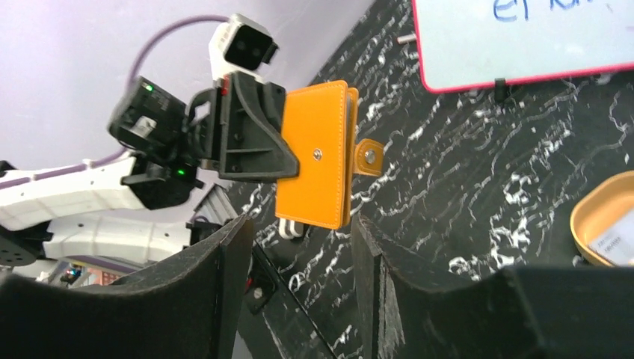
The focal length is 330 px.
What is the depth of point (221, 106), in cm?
30.4
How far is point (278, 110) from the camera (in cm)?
31.2
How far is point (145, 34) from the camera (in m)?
0.649
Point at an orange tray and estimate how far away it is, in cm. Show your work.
Location: (606, 205)
Opposite edges: (586, 258), (614, 175)
Size in the image = sqrt((614 - 586)^2 + (258 - 175)^2) = 88 px
Real size ≈ 8.8 cm
Depth = focal length * real size / size in the image = 330 * 8.8 / 88 = 33.0 cm
